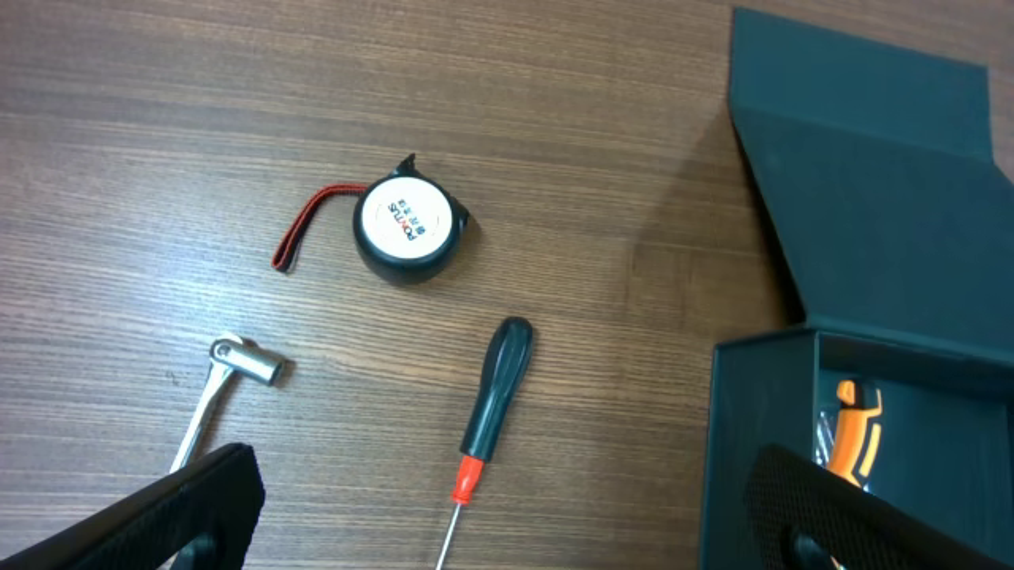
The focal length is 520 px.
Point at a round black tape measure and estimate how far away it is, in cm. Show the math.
Location: (409, 219)
Edges: (368, 187), (444, 265)
Apparent span = √((444 − 368)² + (265 − 187)²) = 109 px
True span ≈ 5.4 cm
Depth = focal length × true span ÷ apparent span = 520 × 5.4 ÷ 109 = 25.8 cm
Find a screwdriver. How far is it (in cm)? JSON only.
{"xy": [509, 353], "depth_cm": 26.8}
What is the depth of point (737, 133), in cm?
33.9
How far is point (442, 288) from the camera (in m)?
0.29
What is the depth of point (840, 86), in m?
0.36
